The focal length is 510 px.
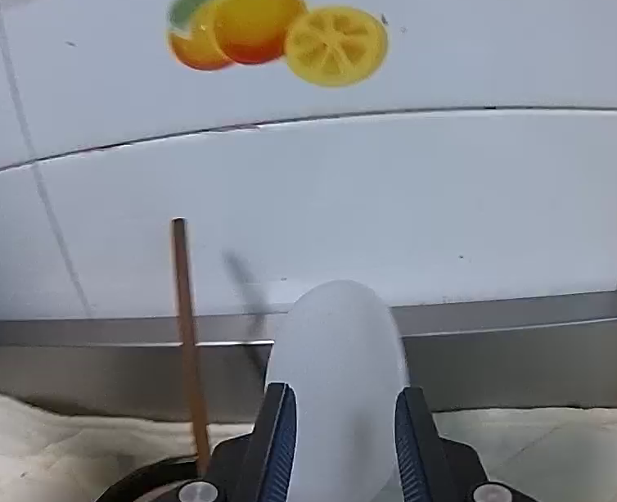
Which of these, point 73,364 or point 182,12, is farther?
point 73,364

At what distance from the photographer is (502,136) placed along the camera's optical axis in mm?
224

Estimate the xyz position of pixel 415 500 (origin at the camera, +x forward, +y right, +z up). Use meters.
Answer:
(0.086, 0.020, -0.048)

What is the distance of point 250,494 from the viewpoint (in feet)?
0.258

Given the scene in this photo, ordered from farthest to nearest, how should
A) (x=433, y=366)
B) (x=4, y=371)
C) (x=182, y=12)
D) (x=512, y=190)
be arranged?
(x=4, y=371) > (x=433, y=366) > (x=512, y=190) > (x=182, y=12)

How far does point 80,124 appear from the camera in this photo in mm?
242

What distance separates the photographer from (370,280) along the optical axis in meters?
0.274

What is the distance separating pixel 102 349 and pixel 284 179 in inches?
5.98

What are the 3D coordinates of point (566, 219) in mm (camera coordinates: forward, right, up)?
(241, 136, 18)

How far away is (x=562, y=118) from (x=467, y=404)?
0.169 meters

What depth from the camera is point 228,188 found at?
0.254 m

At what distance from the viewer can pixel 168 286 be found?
0.289 metres

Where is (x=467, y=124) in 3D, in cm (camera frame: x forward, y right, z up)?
(22.3, 7.4, 6.0)

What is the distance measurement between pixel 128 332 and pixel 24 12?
195 mm

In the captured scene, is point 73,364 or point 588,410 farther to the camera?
point 73,364

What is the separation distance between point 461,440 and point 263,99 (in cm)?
21.8

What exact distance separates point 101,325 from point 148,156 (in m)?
0.120

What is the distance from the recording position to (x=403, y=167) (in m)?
0.238

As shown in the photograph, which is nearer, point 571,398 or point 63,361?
point 571,398

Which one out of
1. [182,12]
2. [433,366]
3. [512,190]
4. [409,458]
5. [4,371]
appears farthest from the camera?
[4,371]

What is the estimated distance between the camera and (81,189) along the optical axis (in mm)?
262

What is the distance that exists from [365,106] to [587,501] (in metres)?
0.262

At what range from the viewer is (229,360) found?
276 mm
